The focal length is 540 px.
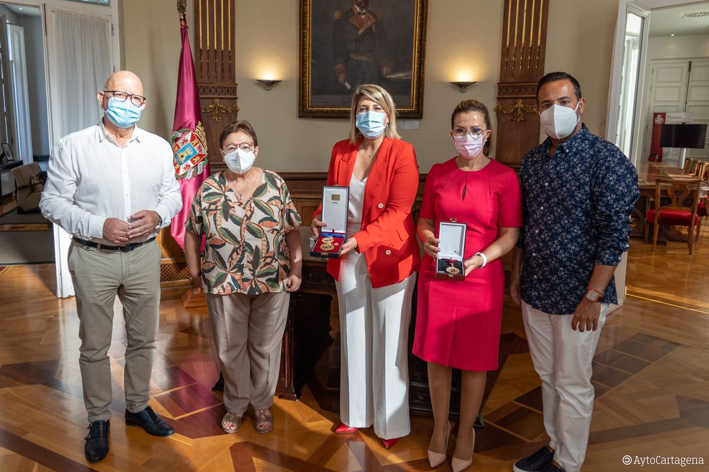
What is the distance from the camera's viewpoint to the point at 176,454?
2.60 metres

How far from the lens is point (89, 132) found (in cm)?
240

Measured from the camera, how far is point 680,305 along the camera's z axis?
16.7 feet

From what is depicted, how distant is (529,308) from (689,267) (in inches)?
210

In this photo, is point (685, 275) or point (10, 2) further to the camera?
point (685, 275)

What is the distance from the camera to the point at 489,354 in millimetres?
2340

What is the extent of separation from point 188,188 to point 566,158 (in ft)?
10.9

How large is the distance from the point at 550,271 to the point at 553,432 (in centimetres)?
77

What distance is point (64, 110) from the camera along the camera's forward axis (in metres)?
4.73

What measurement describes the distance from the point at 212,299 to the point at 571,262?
162 centimetres

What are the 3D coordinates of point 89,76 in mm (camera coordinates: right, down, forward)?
(-2361, -1418, 4805)

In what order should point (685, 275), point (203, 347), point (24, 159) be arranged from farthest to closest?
point (24, 159), point (685, 275), point (203, 347)

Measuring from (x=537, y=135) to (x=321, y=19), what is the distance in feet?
7.57

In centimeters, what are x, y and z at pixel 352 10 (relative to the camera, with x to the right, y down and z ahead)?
(-2, -214, 512)

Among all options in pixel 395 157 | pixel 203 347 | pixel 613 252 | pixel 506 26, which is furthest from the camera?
pixel 506 26

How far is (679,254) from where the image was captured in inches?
283

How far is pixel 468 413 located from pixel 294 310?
114cm

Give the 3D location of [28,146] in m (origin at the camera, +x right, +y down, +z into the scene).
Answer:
(-7.34, -2.02, 12.15)

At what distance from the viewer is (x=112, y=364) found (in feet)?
11.8

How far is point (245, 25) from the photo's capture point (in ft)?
17.0

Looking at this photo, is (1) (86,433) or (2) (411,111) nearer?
(1) (86,433)

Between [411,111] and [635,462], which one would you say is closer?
[635,462]

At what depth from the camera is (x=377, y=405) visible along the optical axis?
2661mm
